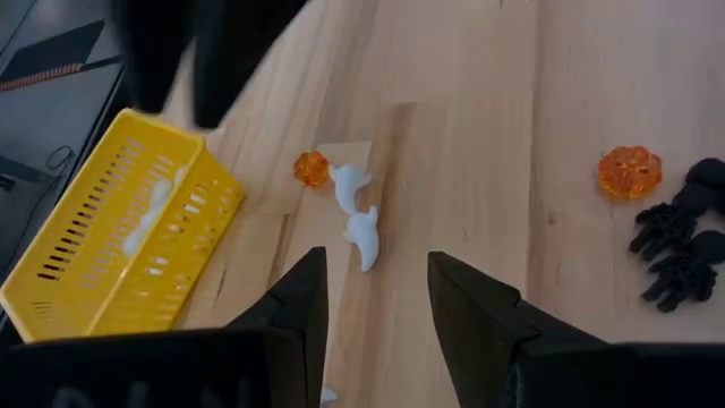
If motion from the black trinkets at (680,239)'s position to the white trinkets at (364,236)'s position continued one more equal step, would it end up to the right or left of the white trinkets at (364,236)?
left

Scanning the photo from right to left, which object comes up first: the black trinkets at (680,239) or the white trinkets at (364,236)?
the black trinkets

